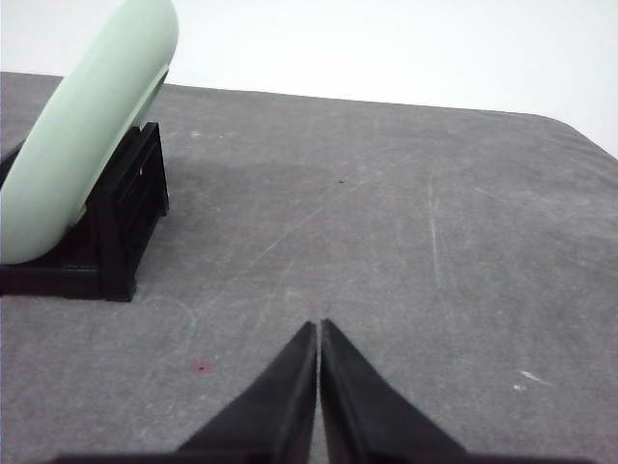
The spot at pixel column 409, row 405 is less than 5.3 inches from camera, true?
Yep
Nearer to camera: the spot at pixel column 372, row 292, or the spot at pixel column 397, row 38?
spot at pixel column 372, row 292
From where the camera stands, is the spot at pixel column 563, row 45 or the spot at pixel column 378, row 378 closer?
spot at pixel column 378, row 378
From the camera, how far is the spot at pixel column 571, row 288 in inches?
13.4
What's the distance from my viewpoint to the spot at pixel column 563, row 162 in inches?
21.8
So how far is the spot at pixel column 397, row 38 from the spot at pixel column 409, row 405 in inches?
25.9
Quick check: how far is the spot at pixel column 378, row 378 from the spot at pixel column 563, row 162 in inches?
22.2
Distance, the spot at pixel column 372, row 292 to the spot at pixel column 563, row 45 in inches?
22.4
